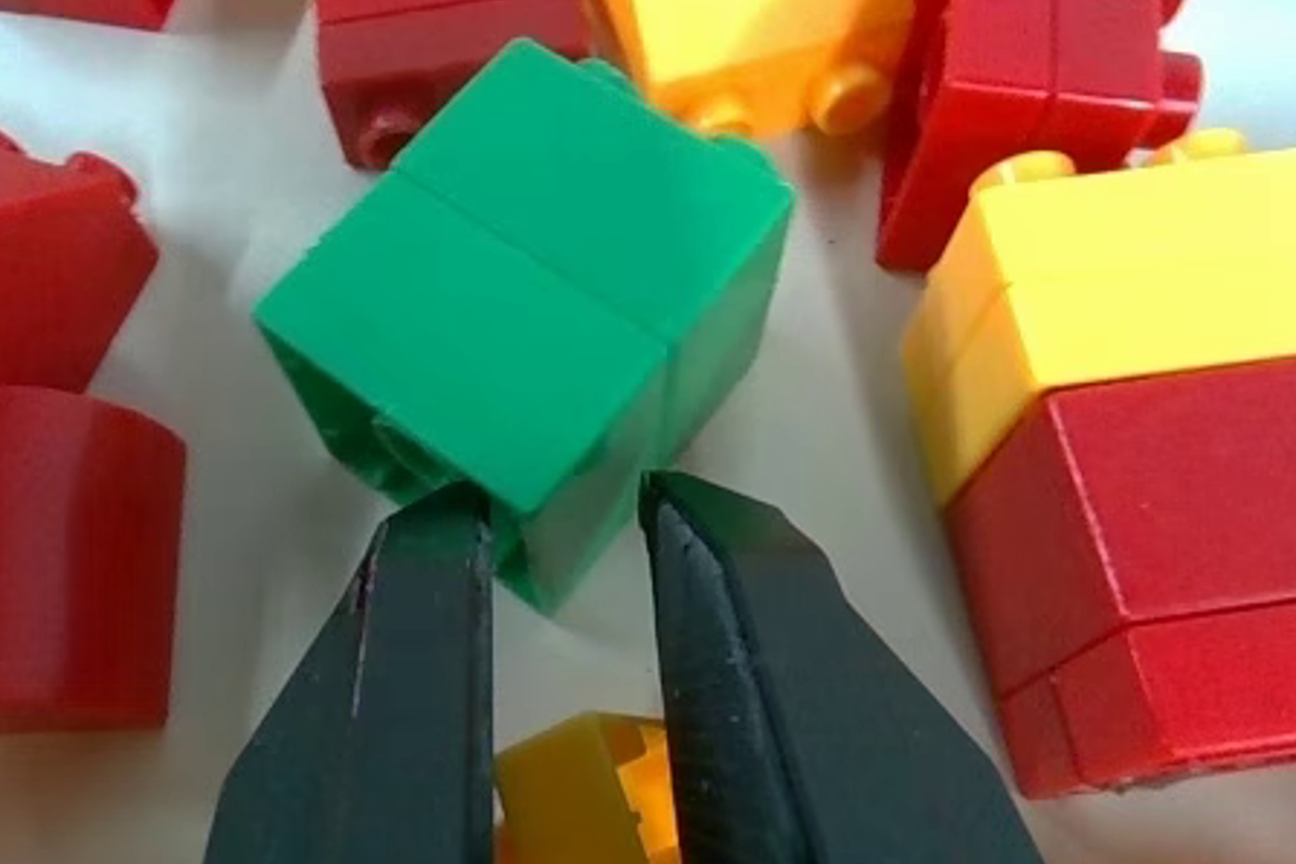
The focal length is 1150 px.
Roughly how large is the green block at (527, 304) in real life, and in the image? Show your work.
Real span ≈ 4.6 cm
Edge pixels: (385, 487), (671, 122)
Apparent span = √((671 - 385)² + (487 - 122)²) = 464 px
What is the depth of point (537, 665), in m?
0.117
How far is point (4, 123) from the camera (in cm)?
15.0
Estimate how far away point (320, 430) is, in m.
0.116
